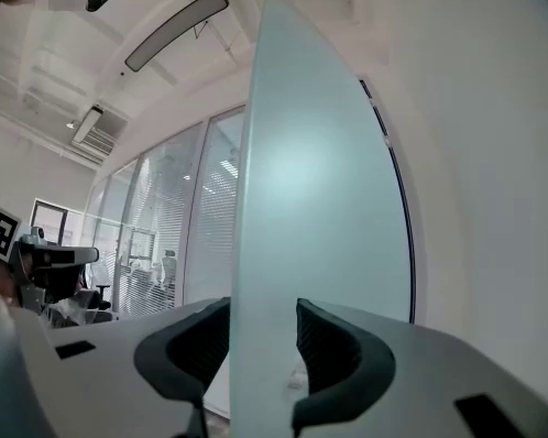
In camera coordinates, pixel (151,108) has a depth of 2.15 m.
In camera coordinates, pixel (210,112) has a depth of 1.39 m.
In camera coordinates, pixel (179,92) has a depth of 1.85 m.
